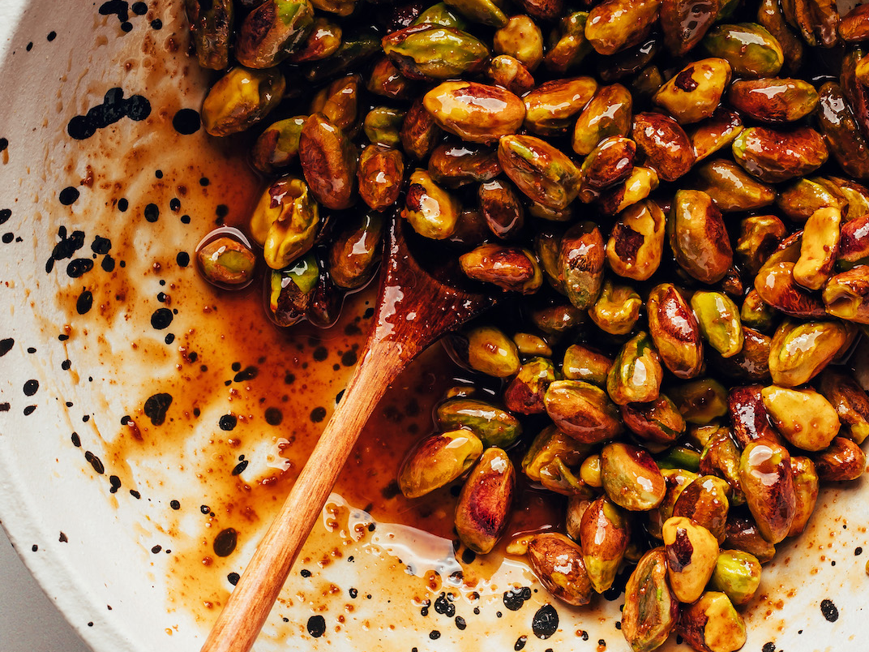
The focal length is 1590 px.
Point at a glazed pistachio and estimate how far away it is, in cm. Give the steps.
Location: (485, 500)
Opposite edges: (471, 548), (501, 448)
Apparent size = sqrt((501 - 471)^2 + (548 - 448)^2) = 104 px
True size: about 1.7 cm
Distance from the camera = focal length * true size / apparent size = 1590 * 1.7 / 104 = 26.0 cm
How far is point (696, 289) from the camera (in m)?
0.26
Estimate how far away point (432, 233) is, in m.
0.26
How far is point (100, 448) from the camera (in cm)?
25.4
